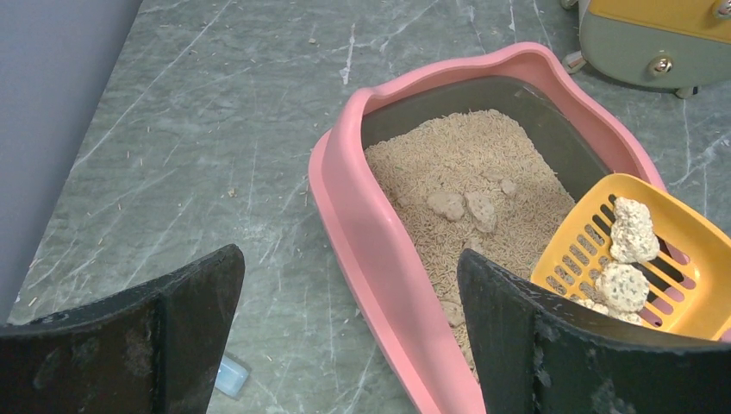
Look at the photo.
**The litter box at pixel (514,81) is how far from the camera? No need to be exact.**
39 centimetres

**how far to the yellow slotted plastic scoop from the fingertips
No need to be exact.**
24 centimetres

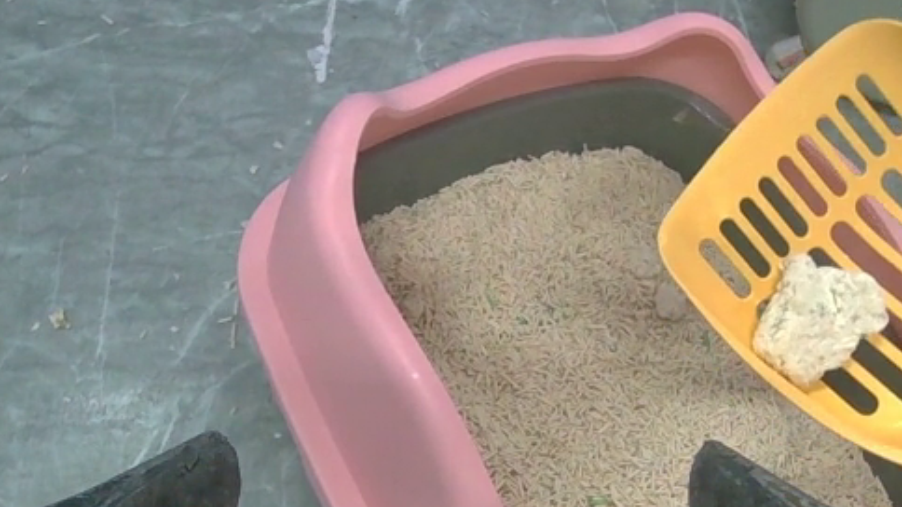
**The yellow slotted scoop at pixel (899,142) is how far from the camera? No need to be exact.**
23 centimetres

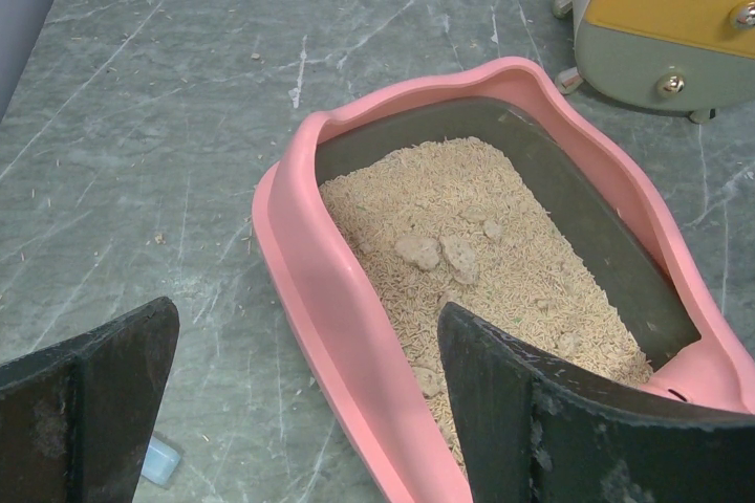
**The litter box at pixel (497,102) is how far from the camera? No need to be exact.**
39 centimetres

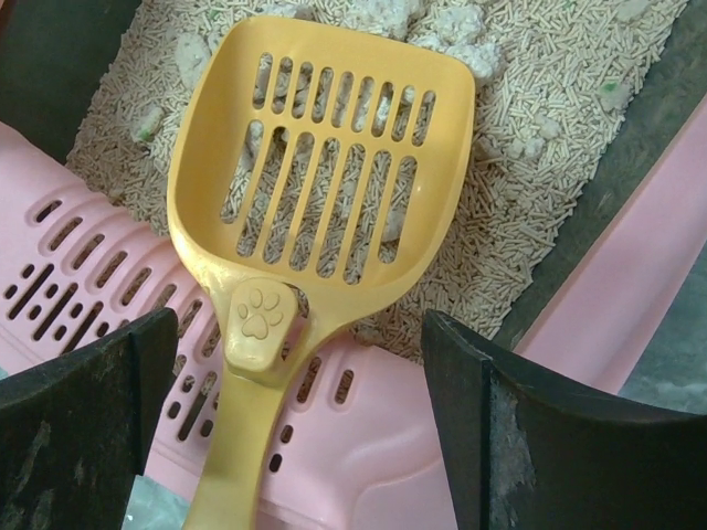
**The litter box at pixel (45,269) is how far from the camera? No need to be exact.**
18 centimetres

